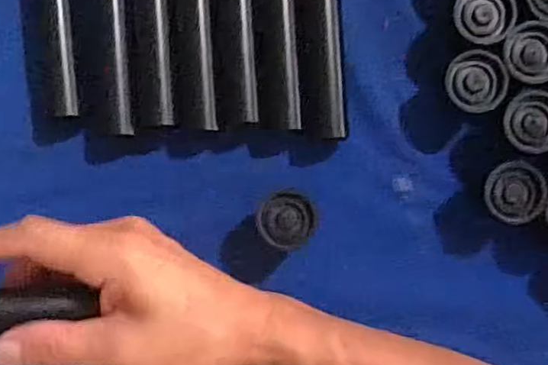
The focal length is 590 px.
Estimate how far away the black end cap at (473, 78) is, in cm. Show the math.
Opposite edges: (444, 81), (509, 81)
True span ≈ 3.8 cm
Apparent span = 509 − 444 = 65 px
Distance from the camera = focal length × true span ÷ apparent span = 590 × 3.8 ÷ 65 = 34.5 cm
